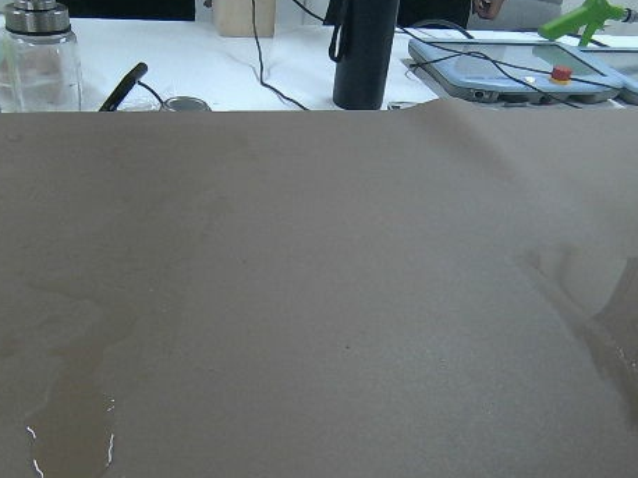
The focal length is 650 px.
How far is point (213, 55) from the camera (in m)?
1.012
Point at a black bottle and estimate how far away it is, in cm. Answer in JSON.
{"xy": [368, 13], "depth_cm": 80.9}
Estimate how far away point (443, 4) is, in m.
1.489
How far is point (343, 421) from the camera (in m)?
0.292
